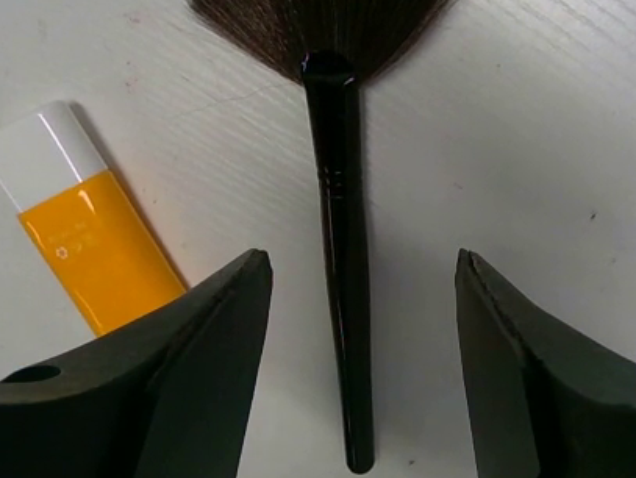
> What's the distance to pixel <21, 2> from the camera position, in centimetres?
I'd estimate 20.7 cm.
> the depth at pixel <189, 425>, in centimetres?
Around 9.6 cm.
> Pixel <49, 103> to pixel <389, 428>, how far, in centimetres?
Looks like 16.2 cm.
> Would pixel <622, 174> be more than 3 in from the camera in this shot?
yep
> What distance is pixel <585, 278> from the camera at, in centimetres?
Around 19.1 cm.
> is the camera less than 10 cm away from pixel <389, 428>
nope
